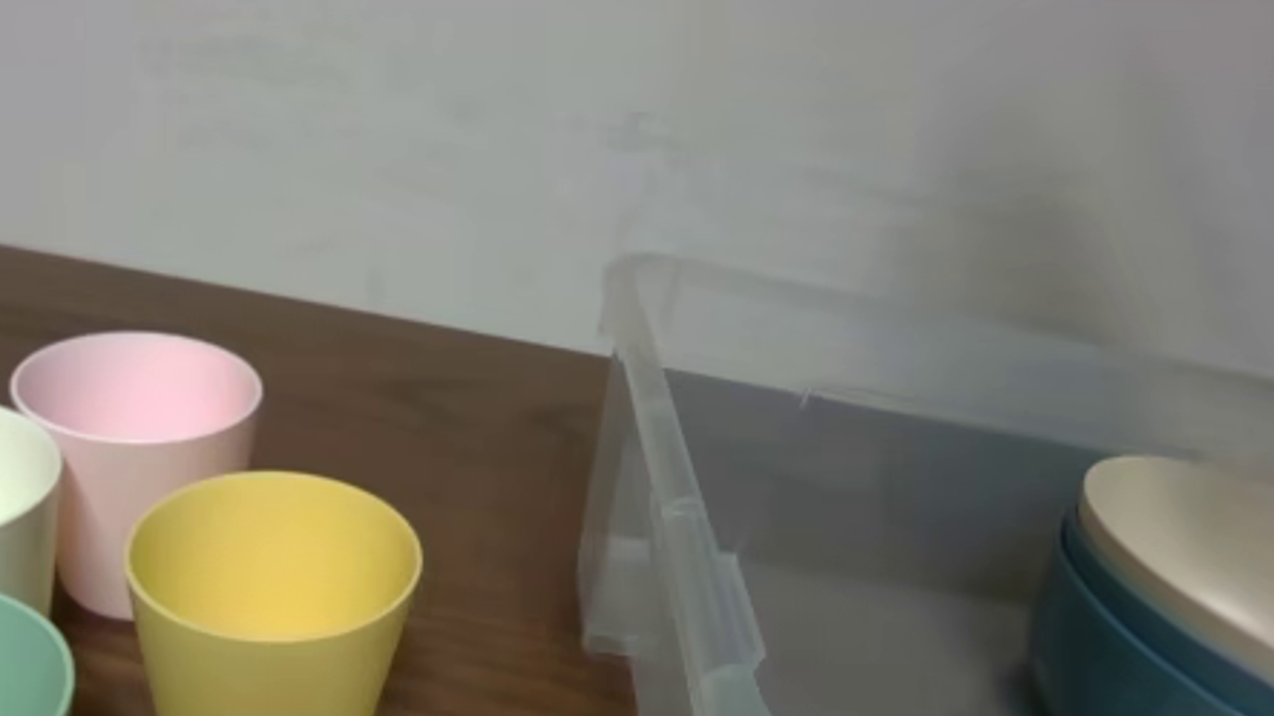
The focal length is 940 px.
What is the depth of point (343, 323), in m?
0.583
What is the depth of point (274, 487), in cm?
28.3
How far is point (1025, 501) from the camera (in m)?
0.420
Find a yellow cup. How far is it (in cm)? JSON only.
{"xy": [274, 562], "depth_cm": 29.2}
